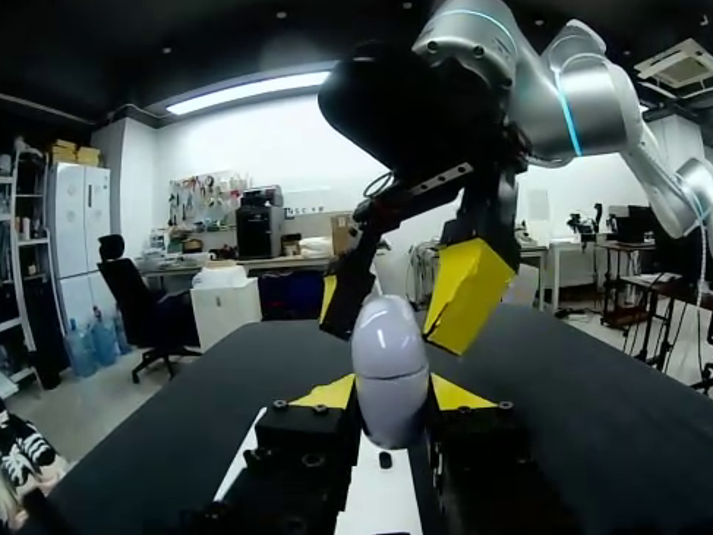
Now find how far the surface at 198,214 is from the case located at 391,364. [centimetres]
364 centimetres
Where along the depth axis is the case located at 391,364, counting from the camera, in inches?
4 inches
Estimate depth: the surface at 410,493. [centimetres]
19 centimetres
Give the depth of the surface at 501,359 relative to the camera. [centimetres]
41 centimetres
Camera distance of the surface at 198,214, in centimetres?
318 centimetres
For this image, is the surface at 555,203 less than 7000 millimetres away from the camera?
Yep
